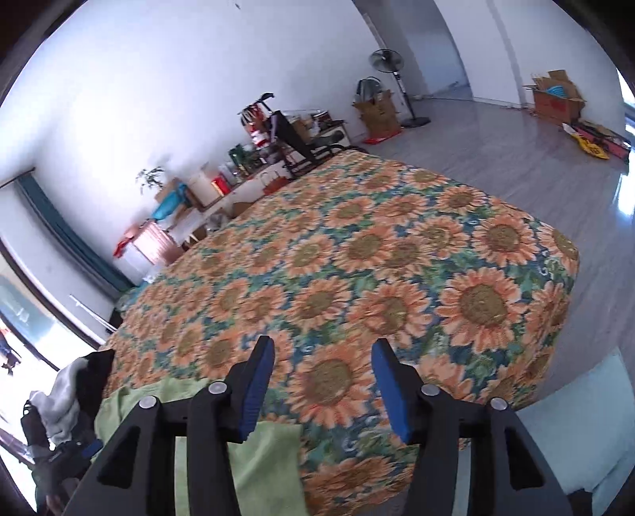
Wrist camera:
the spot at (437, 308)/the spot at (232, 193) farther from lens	the spot at (232, 193)
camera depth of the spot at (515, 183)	1.09 metres
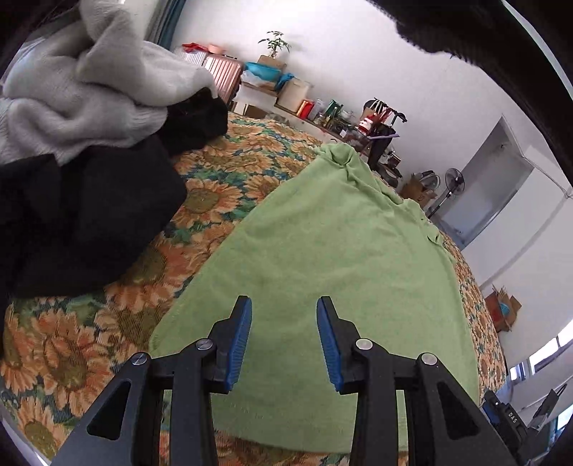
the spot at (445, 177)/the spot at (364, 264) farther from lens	the spot at (445, 177)
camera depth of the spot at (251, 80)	1.52 metres
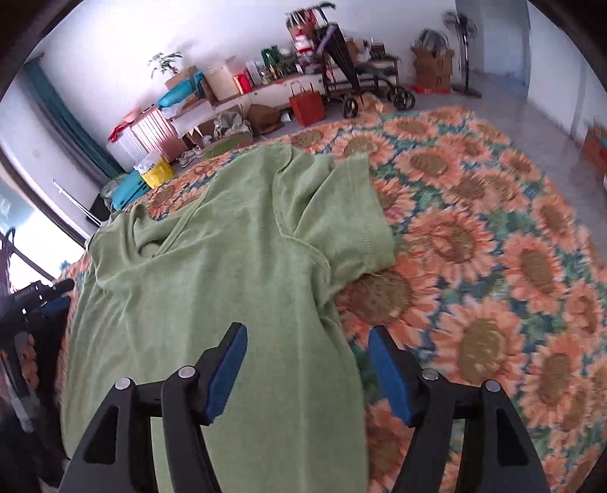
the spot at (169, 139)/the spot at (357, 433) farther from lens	the spot at (169, 139)
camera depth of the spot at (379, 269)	0.16 metres
